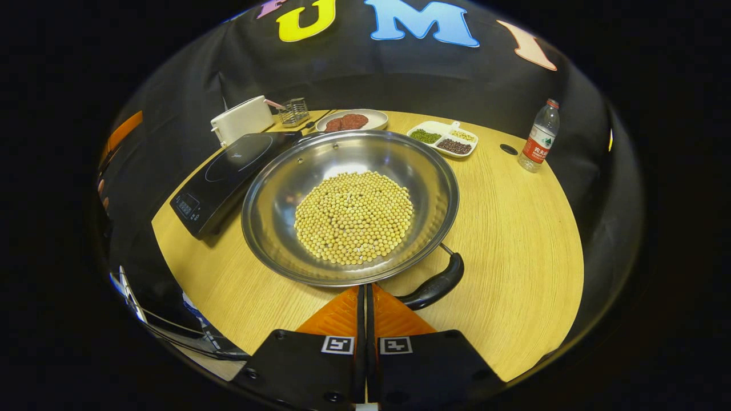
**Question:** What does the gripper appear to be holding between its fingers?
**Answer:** The gripper's fingers are closed together and don't appear to be holding any object.

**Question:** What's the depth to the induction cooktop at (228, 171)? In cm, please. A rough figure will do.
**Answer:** 31

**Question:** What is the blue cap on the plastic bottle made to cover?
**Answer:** The bottle's cap isn't blue; it is a reddish color, and it covers the bottle's mouth.

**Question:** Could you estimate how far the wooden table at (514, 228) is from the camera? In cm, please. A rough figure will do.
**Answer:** 22

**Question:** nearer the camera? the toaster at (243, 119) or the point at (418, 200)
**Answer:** point at (418, 200)

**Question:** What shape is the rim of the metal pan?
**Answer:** The rim of the metal pan is round.

